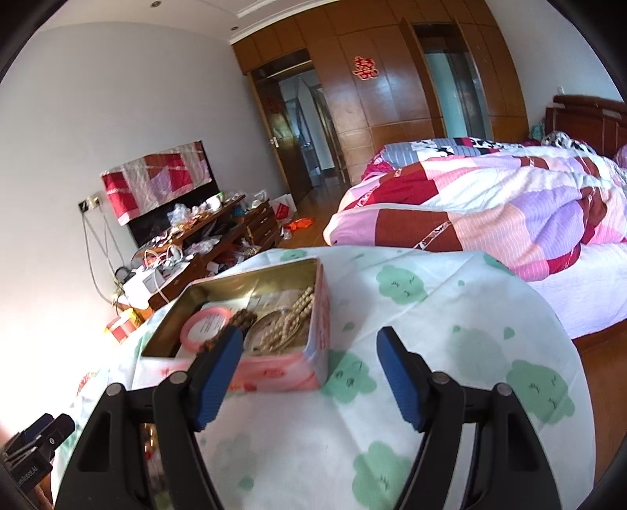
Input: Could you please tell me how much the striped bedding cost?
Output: I can't tell from the photo
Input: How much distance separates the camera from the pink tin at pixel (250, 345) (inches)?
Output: approx. 10 inches
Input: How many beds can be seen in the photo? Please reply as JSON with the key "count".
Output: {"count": 1}
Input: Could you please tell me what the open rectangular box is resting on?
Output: A table with a patterned cloth
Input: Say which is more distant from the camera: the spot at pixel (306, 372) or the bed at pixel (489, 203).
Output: the bed at pixel (489, 203)
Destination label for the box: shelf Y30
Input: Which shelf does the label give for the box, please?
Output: Shelf Y30
